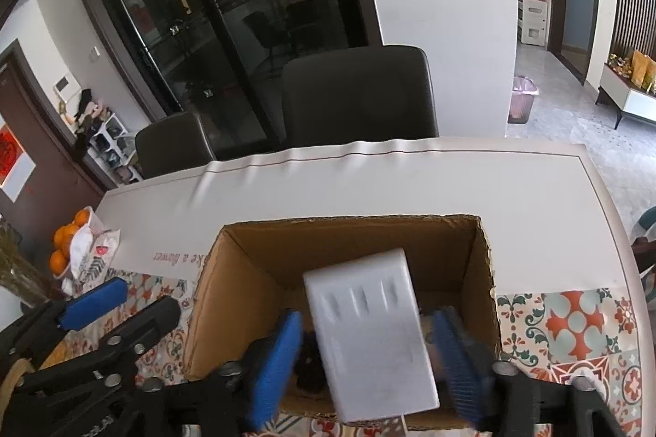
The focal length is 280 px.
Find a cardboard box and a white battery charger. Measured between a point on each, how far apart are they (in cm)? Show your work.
Cardboard box: pixel (256, 266), depth ≈ 30.1 cm
White battery charger: pixel (363, 305), depth ≈ 10.7 cm
Gap in the image plane ≈ 12.3 cm
Depth gap = 30.1 − 10.7 = 19.4 cm
Straight-line distance = √(gap in the image plane² + depth gap²) = √(12.3² + 19.4²) = 23.0 cm
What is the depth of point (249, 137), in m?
1.686
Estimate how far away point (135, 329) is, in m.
0.093
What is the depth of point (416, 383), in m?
0.106
